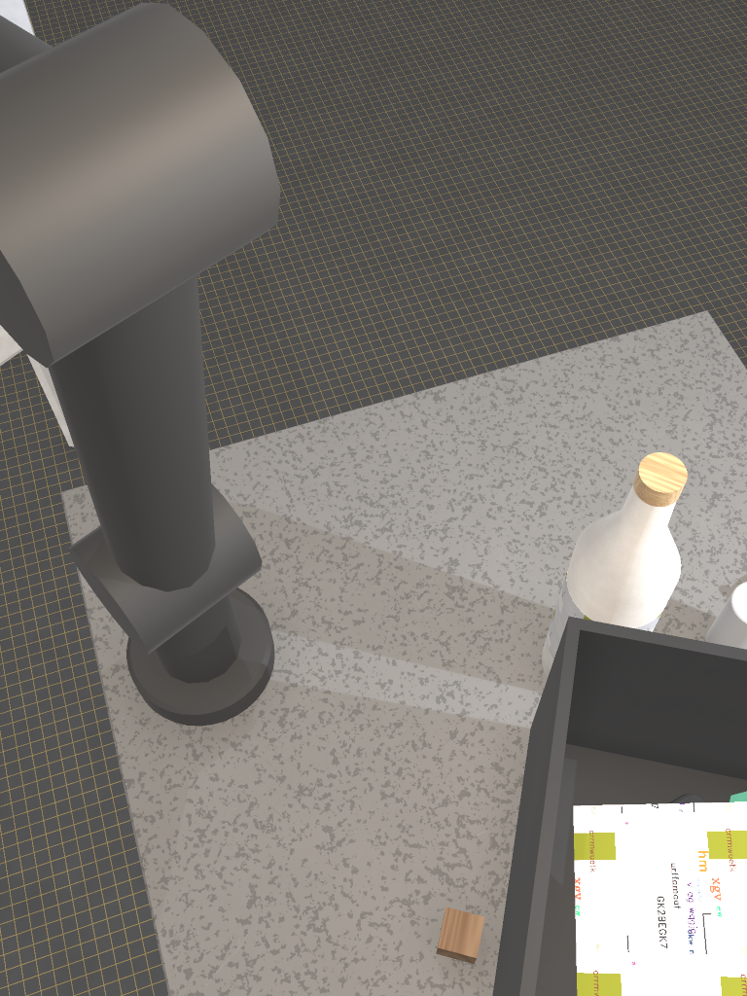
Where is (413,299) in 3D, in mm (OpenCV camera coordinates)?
(88, -431, 2280)

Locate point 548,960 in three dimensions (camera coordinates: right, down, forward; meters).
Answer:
(0.130, 0.345, 0.784)

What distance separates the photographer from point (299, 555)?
969 mm

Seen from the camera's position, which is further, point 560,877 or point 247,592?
point 247,592

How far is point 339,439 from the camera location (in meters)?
1.036

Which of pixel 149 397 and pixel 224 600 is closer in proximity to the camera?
pixel 149 397

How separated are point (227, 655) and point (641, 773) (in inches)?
13.81

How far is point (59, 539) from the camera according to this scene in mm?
1978

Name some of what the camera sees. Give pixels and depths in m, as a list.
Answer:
- bottle (624,558): 0.711 m

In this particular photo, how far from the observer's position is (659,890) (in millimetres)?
649

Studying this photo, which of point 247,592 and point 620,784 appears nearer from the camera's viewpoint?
point 620,784

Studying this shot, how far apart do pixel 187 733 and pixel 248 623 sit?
0.104m

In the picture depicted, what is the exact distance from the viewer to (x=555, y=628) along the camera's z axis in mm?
839

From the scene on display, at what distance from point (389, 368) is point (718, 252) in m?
0.801

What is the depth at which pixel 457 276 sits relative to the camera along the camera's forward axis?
7.587 feet

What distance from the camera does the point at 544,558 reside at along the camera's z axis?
0.964 m

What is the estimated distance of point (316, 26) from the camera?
2.784m

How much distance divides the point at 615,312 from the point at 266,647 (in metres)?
1.587
